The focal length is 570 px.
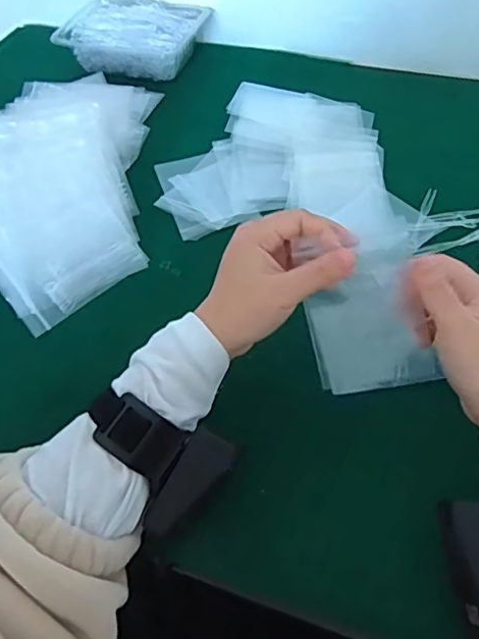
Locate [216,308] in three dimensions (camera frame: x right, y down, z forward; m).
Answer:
(-0.015, -0.009, 0.385)

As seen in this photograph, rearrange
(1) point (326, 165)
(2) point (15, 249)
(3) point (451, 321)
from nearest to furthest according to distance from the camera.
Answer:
1. (3) point (451, 321)
2. (2) point (15, 249)
3. (1) point (326, 165)

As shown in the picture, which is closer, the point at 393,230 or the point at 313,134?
the point at 393,230

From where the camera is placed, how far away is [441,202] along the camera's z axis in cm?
54.7

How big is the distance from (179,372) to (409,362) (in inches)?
7.15

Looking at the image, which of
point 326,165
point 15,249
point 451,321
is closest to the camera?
point 451,321

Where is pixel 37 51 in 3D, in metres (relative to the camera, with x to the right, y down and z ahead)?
(-0.293, -0.388, 0.793)

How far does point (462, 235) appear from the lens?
1.699ft

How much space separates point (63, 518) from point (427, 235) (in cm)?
37.7

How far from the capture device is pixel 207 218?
54.9 cm

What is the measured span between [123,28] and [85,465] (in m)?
0.553

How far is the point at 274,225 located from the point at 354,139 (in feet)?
0.864

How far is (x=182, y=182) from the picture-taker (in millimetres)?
575

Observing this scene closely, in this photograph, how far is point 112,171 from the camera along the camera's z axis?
535 millimetres

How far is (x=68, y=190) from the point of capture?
1.685 ft

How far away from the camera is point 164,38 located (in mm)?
663

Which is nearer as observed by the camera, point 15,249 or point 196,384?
point 196,384

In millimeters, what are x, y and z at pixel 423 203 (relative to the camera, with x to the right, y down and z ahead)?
(179, -114, 543)

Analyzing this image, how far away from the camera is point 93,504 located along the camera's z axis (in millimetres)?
345

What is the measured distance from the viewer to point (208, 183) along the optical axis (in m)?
0.573

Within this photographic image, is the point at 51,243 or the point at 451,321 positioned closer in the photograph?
the point at 451,321

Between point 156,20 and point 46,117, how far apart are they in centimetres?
22.2

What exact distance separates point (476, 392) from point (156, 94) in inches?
20.24
